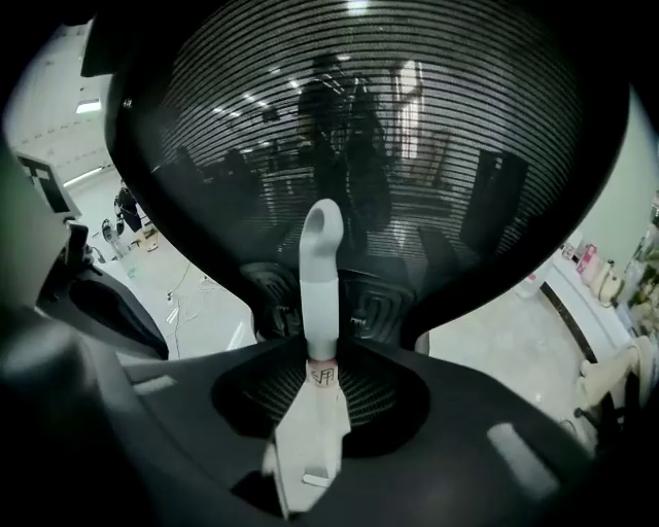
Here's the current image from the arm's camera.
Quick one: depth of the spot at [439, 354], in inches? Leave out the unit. 27.0
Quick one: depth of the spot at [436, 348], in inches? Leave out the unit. 28.3
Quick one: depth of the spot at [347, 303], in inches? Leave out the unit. 9.2
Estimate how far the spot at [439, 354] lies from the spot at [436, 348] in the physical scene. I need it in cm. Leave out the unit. 4.1
